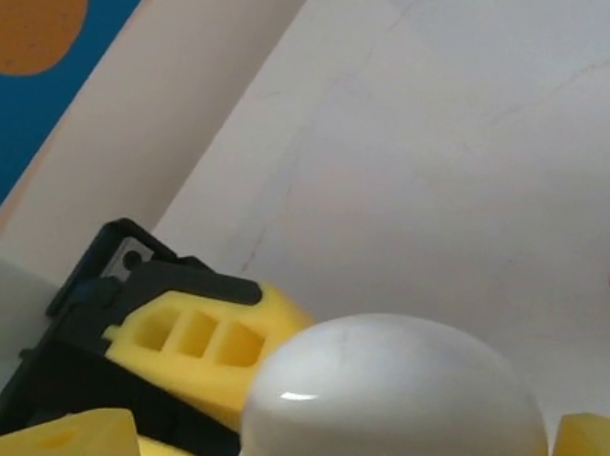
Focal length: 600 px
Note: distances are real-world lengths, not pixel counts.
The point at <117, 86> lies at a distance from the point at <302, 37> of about 212 mm.
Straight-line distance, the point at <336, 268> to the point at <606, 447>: 340 mm.
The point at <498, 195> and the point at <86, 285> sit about 253 mm from each other.
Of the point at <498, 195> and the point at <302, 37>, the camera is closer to the point at <498, 195>.
